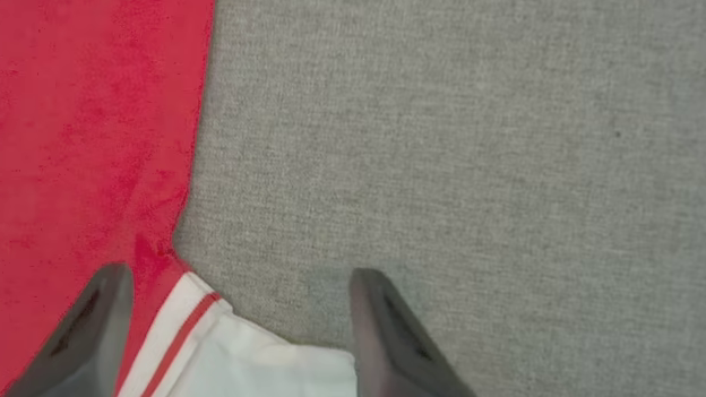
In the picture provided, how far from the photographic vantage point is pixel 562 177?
0.190 metres

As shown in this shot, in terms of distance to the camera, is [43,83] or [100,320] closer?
[100,320]

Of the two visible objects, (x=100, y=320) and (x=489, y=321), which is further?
(x=489, y=321)

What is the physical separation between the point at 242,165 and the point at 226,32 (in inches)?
1.87

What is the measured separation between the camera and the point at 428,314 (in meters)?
0.185

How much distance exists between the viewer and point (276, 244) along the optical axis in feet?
0.607

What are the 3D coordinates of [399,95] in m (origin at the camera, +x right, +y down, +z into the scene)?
(0.014, -0.033, 0.190)

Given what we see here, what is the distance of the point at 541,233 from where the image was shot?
7.40 inches

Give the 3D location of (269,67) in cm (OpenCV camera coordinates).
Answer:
(-2.8, -4.5, 19.0)

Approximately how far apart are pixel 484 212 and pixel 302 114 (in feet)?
0.216

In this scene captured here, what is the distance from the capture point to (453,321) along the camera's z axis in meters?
0.185

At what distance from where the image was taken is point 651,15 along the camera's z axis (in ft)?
0.645

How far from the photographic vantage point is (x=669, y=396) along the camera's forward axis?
18.6 cm

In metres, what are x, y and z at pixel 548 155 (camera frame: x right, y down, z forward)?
(0.059, -0.013, 0.190)

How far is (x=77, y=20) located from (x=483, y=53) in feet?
0.463

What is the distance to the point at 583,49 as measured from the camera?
0.638 feet

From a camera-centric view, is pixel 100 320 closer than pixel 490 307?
Yes

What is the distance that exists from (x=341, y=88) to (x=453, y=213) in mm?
54

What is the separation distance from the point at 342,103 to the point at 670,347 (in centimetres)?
12.3

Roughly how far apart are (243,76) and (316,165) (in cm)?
4.0

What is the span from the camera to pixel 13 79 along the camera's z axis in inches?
7.34
